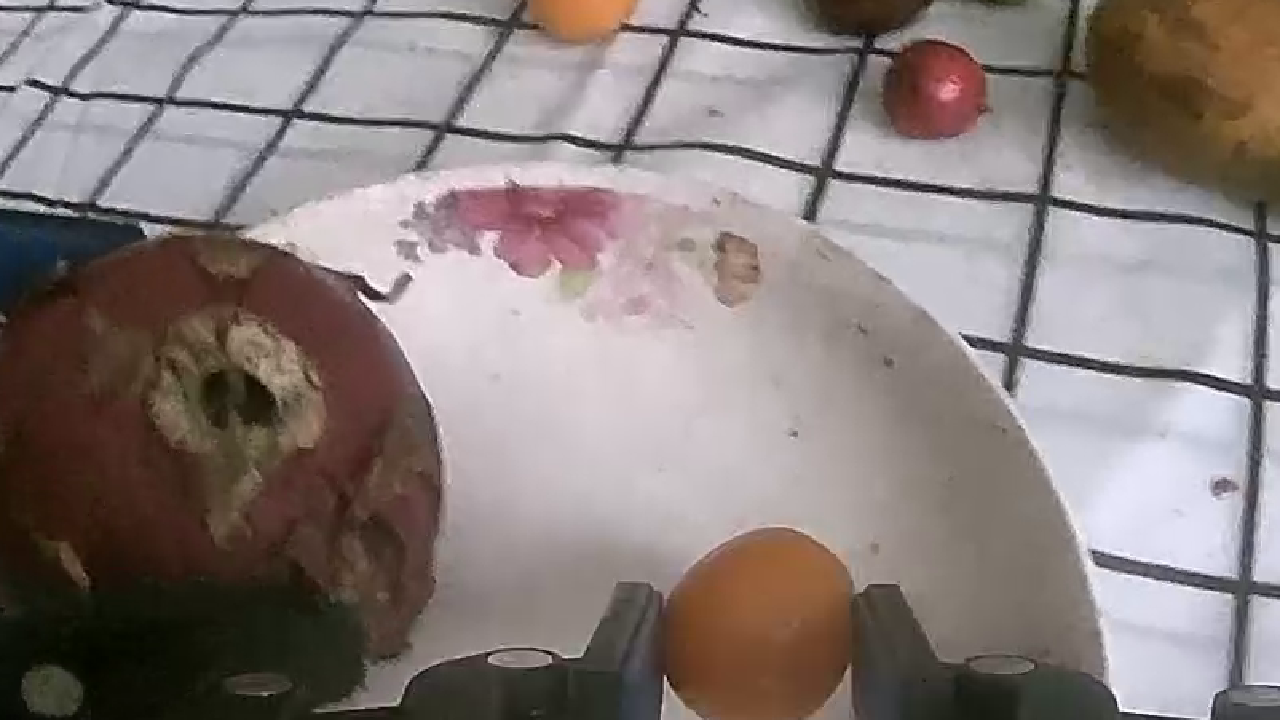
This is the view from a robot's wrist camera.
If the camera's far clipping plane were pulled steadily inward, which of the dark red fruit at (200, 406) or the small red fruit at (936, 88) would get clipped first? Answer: The small red fruit.
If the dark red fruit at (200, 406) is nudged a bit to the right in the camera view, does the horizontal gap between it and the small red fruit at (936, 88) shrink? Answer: Yes.
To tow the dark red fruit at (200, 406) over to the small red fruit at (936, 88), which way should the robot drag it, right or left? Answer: Right.
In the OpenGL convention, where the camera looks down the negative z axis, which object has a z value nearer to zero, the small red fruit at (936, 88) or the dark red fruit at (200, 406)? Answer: The dark red fruit.
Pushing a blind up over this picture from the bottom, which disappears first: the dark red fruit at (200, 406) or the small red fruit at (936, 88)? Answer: The dark red fruit.
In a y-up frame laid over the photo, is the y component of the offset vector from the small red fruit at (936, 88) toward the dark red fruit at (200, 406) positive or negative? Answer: Negative.
